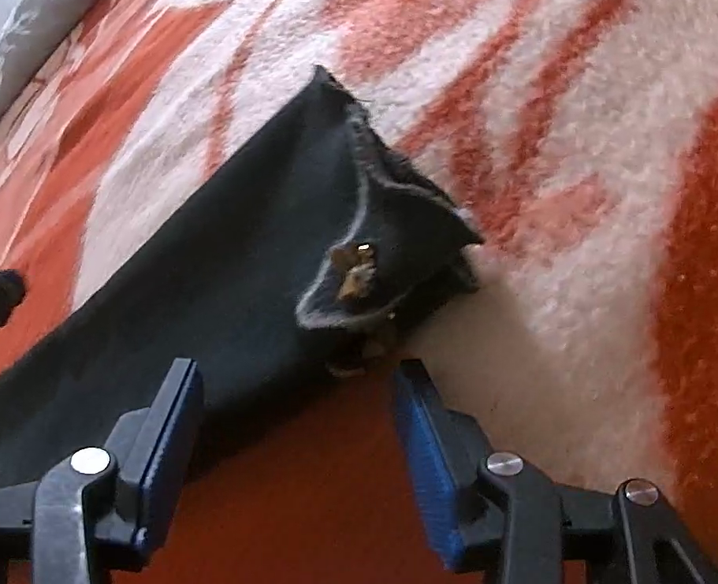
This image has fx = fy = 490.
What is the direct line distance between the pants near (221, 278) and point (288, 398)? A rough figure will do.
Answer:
50 millimeters
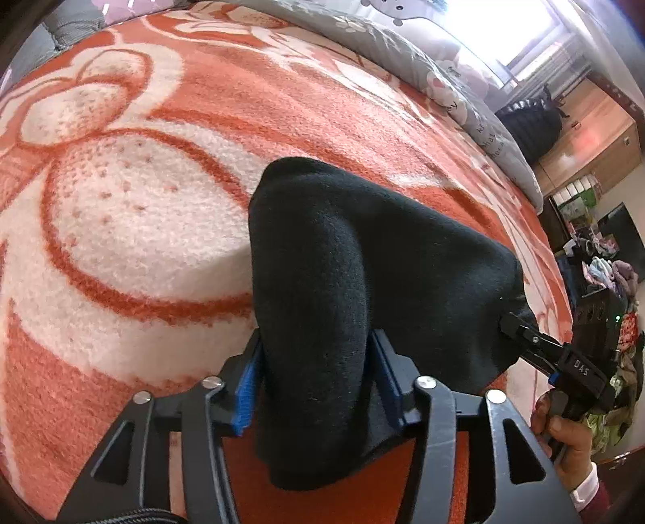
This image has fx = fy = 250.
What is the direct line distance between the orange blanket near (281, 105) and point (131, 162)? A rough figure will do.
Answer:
192 millimeters
